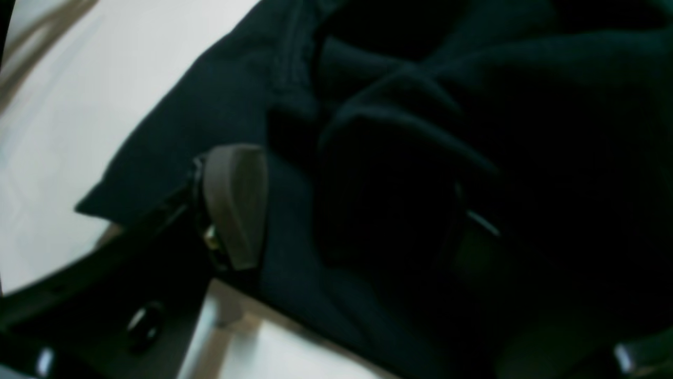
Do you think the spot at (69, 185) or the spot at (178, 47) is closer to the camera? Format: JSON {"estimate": "spot at (69, 185)"}
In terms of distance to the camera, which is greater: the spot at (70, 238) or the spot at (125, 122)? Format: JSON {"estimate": "spot at (125, 122)"}
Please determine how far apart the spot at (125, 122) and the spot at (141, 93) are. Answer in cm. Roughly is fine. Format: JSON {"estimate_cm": 2}
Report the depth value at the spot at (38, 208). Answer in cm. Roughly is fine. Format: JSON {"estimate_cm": 16}
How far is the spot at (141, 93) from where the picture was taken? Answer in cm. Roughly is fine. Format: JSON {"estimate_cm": 18}
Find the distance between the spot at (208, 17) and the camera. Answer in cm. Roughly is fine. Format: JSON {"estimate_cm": 20}
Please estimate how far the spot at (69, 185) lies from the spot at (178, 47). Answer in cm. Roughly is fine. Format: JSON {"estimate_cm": 11}
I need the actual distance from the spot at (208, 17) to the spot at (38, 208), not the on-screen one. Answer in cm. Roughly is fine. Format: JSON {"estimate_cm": 16}
